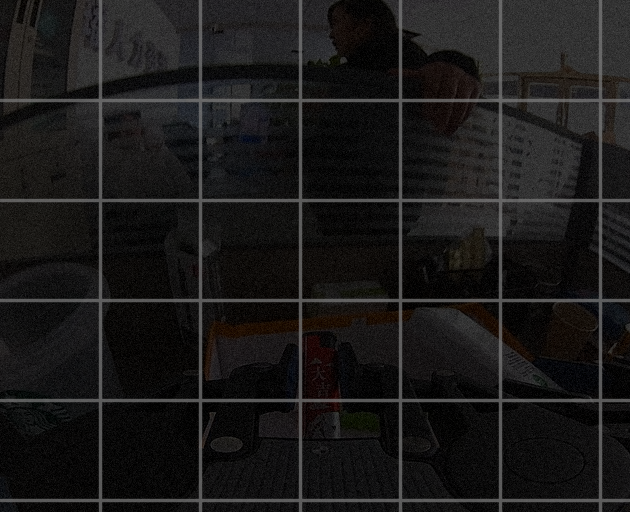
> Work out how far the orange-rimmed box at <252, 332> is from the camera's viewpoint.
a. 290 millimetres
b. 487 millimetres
a
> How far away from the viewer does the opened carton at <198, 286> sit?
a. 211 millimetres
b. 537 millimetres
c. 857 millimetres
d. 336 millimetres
d
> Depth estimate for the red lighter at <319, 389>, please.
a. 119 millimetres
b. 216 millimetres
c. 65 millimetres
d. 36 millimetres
a
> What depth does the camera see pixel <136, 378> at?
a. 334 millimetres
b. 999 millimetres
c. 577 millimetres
a
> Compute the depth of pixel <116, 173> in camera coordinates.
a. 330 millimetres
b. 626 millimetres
a
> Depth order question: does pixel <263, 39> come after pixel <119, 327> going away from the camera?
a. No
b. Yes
b
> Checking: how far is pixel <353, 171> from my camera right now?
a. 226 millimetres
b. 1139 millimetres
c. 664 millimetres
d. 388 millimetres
d
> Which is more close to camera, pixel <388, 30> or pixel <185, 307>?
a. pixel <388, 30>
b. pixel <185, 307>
b
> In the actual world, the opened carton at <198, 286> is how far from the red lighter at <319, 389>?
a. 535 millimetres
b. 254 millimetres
b
